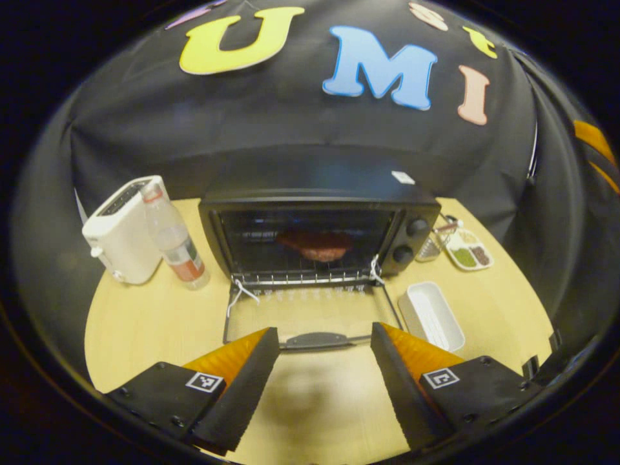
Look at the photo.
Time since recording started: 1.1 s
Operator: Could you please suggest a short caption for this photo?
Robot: A robot gripper facing an open toaster oven on a wooden table.
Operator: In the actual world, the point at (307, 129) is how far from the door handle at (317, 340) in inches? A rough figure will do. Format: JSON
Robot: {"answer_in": 21}
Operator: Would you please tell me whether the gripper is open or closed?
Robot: The gripper is open.
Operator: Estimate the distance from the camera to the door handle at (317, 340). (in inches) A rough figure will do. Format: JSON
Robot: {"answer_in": 10}
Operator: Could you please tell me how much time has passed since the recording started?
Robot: 1.1 seconds have passed since the recording started.
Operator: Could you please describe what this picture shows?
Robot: A two-fingered gripper is in front of a black toaster oven with its door open and a reddish-brown item inside, on a light wooden table with a white toaster, a clear bottle and some white dishes, against a black backdrop with colorful letters.
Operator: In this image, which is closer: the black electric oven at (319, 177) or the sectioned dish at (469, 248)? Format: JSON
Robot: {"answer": "black electric oven"}
